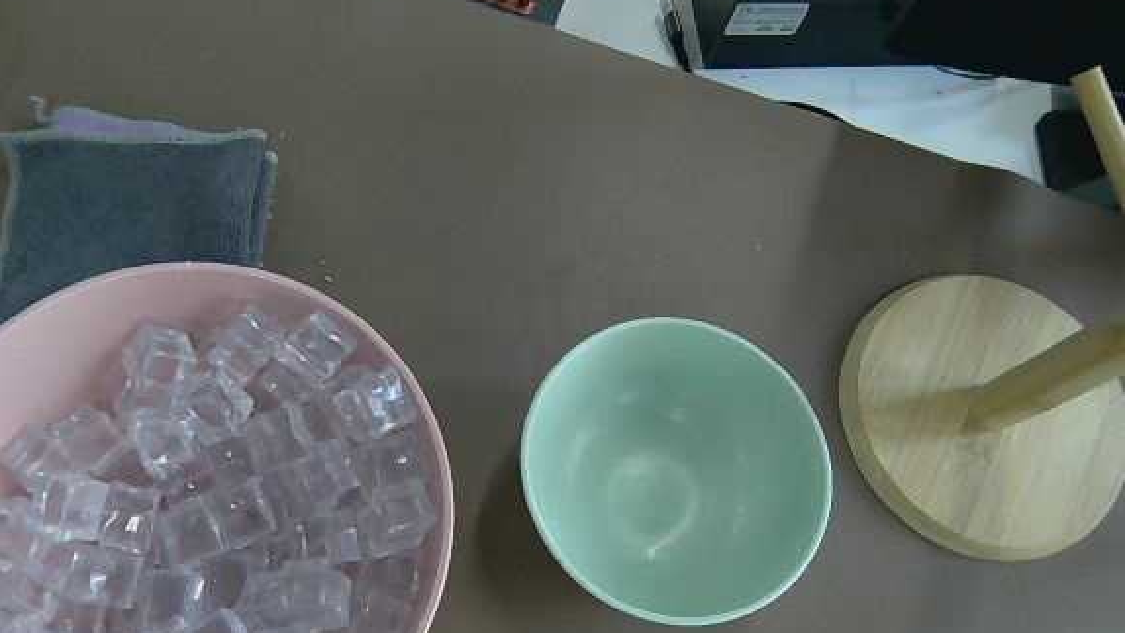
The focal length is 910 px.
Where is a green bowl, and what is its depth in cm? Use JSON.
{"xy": [675, 455], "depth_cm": 43.0}
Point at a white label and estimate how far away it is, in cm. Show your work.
Pixel: (753, 16)
Edge pixels: (732, 18), (802, 18)
Size in pixels = 802 − 732 = 70 px
True size ≈ 4.8 cm
Depth = focal length × true size ÷ size in pixels = 910 × 4.8 ÷ 70 = 62.4 cm
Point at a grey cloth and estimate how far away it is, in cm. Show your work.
Pixel: (142, 193)
Edge pixels: (2, 217), (264, 239)
Size in pixels = √((264 − 2)² + (239 − 217)²) = 263 px
True size ≈ 12.8 cm
Depth = focal length × true size ÷ size in pixels = 910 × 12.8 ÷ 263 = 44.3 cm
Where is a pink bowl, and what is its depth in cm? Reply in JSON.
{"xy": [48, 359], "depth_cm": 35.9}
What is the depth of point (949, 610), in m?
0.43
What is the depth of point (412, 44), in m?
0.51
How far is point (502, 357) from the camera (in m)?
0.45
